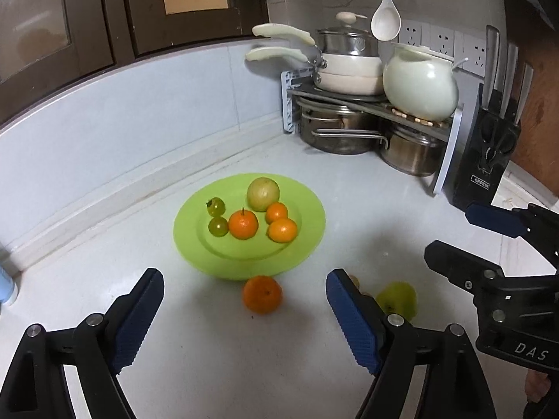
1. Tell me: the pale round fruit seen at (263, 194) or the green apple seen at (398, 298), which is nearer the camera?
green apple
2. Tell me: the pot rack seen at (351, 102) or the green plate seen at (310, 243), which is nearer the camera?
green plate
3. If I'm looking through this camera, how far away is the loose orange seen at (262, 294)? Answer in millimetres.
229
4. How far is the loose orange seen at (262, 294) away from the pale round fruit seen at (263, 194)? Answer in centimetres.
15.6
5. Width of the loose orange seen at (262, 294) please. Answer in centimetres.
4.2
